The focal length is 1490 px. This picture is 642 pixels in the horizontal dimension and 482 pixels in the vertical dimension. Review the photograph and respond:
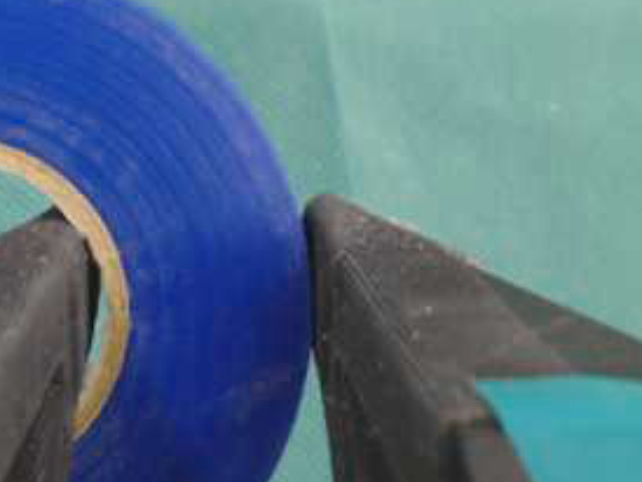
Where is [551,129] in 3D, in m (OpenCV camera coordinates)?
(0.038, -0.018, 0.251)

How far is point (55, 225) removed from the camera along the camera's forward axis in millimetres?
136

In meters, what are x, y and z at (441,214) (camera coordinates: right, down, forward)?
(0.020, -0.005, 0.249)

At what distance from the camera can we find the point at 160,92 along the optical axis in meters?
0.137

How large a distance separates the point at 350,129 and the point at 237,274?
0.111m

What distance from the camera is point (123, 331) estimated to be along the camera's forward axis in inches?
5.47

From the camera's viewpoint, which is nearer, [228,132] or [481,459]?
[481,459]

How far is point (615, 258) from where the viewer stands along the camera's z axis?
252 millimetres

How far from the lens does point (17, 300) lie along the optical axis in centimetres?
11.1

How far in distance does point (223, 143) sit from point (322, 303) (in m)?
0.017

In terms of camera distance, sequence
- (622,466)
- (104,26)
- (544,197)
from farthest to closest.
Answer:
1. (544,197)
2. (104,26)
3. (622,466)

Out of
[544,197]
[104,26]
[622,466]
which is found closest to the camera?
[622,466]

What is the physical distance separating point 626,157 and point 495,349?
0.501 feet

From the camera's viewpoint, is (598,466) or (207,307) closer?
(598,466)

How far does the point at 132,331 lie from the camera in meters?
0.139

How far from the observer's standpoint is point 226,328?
140 millimetres

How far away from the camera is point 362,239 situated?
0.430 feet

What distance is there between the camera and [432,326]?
109 mm

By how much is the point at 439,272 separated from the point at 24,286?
3.3 centimetres

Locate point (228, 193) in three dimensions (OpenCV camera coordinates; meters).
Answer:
(-0.008, -0.005, 0.139)

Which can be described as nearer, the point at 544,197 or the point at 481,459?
the point at 481,459
